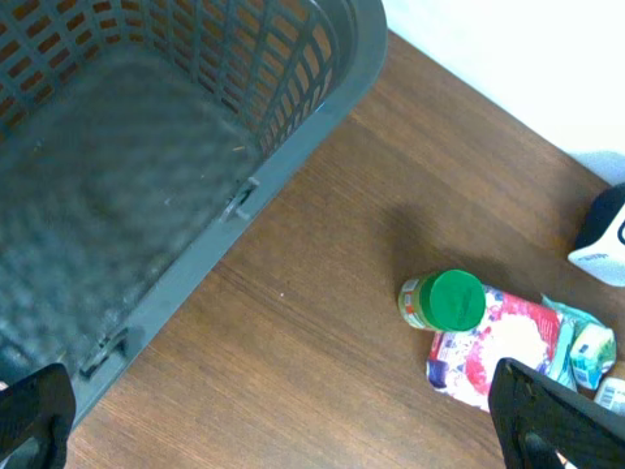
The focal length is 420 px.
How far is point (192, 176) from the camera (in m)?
0.48
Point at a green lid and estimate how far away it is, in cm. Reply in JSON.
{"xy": [453, 298], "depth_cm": 44.9}
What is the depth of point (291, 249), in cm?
51.6
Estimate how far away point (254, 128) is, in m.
0.48
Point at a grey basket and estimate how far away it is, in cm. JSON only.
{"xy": [94, 129], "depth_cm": 46.8}
